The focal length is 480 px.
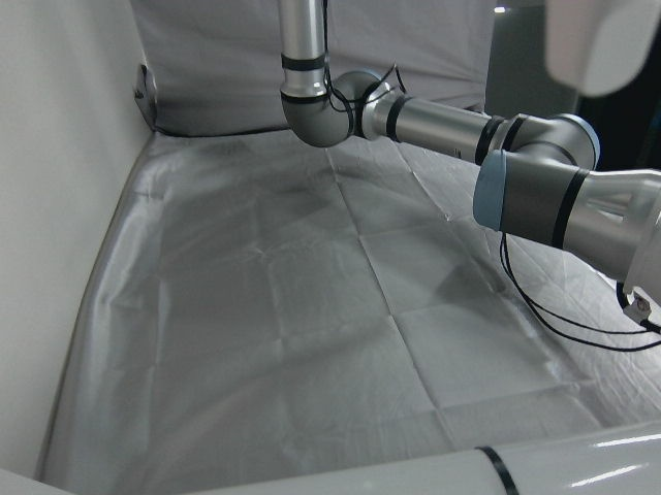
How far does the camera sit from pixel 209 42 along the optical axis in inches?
44.41

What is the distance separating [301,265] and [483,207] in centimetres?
32.4

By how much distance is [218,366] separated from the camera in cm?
63.4

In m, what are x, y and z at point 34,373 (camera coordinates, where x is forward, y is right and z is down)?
(0.565, -0.354, 0.151)

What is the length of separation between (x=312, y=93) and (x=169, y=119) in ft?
1.719

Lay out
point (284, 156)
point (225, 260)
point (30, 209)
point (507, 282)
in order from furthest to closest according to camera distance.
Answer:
point (284, 156) → point (225, 260) → point (507, 282) → point (30, 209)

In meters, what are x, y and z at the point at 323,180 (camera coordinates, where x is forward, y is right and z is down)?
(1.002, -0.018, -0.140)

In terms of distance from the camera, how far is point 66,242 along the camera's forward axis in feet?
2.301

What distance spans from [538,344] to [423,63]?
85.3cm

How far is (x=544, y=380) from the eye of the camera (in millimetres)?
578

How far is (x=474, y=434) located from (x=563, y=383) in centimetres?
13.6

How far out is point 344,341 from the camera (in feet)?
2.161

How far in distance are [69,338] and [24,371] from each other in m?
0.123

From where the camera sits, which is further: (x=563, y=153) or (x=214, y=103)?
(x=214, y=103)

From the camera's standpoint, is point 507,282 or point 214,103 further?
point 214,103

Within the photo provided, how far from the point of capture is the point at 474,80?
1277 mm

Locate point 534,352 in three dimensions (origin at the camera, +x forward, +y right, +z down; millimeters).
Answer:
(612, 260, 135)

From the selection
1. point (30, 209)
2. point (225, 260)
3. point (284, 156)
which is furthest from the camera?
point (284, 156)

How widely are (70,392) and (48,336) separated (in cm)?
7.9

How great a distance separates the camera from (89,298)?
0.728 meters

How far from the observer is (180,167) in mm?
1074

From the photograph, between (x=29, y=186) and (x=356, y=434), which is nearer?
(x=356, y=434)

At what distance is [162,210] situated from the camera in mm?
936
